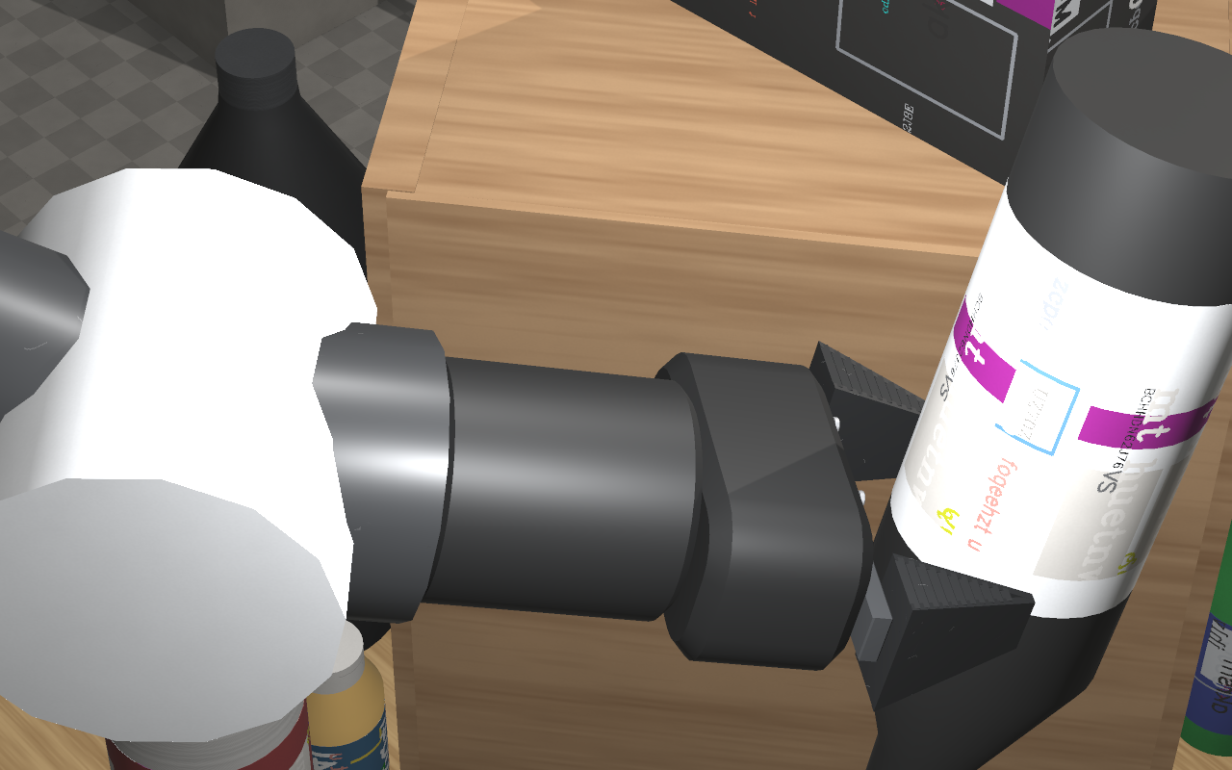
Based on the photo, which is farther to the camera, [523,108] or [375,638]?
[375,638]

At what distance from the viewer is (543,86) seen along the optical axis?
1.027m

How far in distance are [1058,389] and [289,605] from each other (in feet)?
0.705

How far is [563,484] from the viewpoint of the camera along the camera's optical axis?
2.637ft

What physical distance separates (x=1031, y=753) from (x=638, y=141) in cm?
30.5

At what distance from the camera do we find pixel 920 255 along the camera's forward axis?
971 mm

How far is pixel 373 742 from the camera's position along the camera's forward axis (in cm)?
121.9

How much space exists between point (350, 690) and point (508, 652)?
8.6 centimetres

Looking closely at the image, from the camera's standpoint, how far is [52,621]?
0.771 metres

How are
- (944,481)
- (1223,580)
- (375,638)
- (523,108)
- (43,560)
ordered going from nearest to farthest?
(43,560)
(944,481)
(523,108)
(1223,580)
(375,638)

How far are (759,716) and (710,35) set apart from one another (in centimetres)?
27.4

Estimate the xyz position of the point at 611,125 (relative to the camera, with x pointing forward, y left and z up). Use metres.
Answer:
(1.012, 0.001, 0.089)

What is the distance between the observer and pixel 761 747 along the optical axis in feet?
3.824

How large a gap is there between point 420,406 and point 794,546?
109mm

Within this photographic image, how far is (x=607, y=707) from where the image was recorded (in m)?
1.161

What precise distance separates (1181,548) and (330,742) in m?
0.362

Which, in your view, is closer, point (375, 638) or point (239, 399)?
point (239, 399)

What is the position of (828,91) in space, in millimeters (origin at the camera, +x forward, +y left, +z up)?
(1026, -73, 101)

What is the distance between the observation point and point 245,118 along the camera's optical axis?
3.675 feet

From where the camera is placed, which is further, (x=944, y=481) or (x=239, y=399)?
(x=944, y=481)

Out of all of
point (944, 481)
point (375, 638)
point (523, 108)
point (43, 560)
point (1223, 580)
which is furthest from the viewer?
point (375, 638)

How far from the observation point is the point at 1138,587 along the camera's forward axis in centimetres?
107.0

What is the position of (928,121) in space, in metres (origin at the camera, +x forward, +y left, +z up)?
(1.000, -0.105, 0.089)
